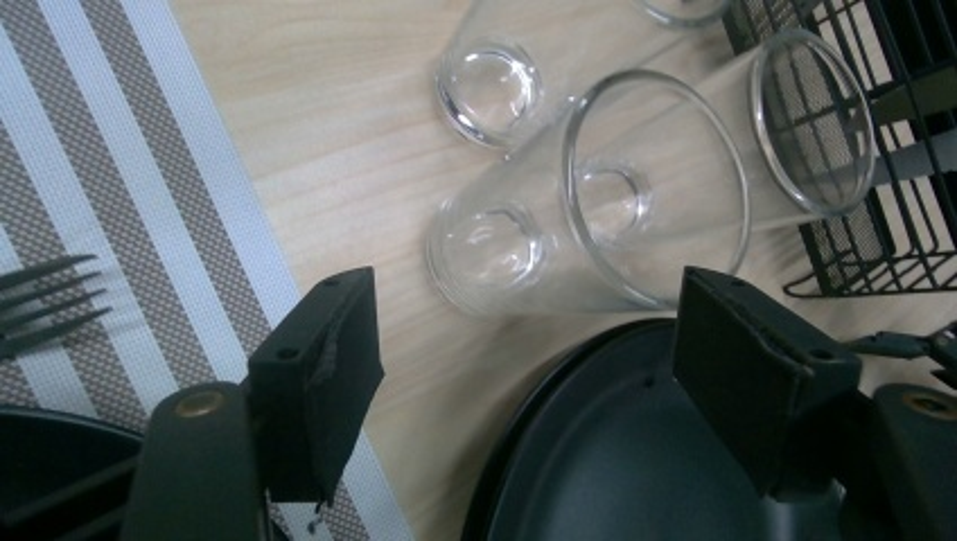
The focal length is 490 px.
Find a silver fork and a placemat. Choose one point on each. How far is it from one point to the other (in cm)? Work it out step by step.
Silver fork: at (44, 280), depth ~ 15.3 cm
Placemat: at (127, 188), depth ~ 16.6 cm
Offset in the image plane ~ 3.6 cm
Depth offset = 16.6 - 15.3 = 1.3 cm
Total distance = sqrt(offset in the image plane**2 + depth offset**2) = sqrt(3.6**2 + 1.3**2) = 3.8 cm
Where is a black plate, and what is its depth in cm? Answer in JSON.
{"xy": [612, 467], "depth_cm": 21.8}
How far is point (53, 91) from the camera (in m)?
0.161
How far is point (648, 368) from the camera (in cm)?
22.2
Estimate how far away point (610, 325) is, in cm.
24.8
